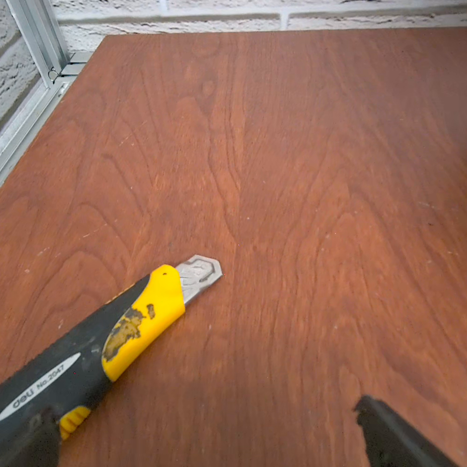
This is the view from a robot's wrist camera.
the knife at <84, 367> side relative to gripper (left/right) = left
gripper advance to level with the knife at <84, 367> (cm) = 4
